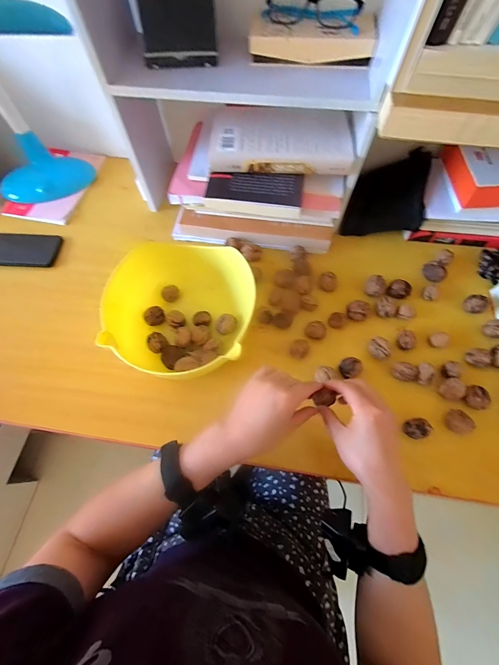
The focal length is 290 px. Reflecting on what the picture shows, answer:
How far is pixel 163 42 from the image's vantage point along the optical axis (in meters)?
0.407

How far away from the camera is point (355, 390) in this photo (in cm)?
32.6

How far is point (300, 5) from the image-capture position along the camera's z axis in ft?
1.265

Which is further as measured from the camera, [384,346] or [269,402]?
[384,346]

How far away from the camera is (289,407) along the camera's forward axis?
0.318 metres

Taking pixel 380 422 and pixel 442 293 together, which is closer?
pixel 380 422

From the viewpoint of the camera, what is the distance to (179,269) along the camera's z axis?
0.501m

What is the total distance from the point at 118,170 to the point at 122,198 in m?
0.056

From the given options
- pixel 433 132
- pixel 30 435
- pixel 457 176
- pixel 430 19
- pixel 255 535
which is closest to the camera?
pixel 430 19

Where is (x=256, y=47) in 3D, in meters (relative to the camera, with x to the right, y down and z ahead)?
(0.009, -0.384, 0.391)

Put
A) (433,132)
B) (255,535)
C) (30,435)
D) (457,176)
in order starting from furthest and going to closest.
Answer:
(30,435), (457,176), (255,535), (433,132)

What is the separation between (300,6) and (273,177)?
0.669ft

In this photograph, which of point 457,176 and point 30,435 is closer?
point 457,176

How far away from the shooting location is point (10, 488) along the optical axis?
94.0 centimetres

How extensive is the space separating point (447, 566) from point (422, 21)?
162.7 cm

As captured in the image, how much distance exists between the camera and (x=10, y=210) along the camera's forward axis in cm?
60.0

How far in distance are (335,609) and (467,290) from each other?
22.42 inches

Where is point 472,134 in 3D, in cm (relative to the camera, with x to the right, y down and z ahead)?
(26.9, -23.9, 35.0)

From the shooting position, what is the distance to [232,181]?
1.498 feet

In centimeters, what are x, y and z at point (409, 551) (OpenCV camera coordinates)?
(16.0, 21.9, 29.1)

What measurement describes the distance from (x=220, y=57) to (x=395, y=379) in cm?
54.3

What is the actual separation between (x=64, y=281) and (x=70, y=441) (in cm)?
77.2

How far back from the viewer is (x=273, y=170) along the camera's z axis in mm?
447
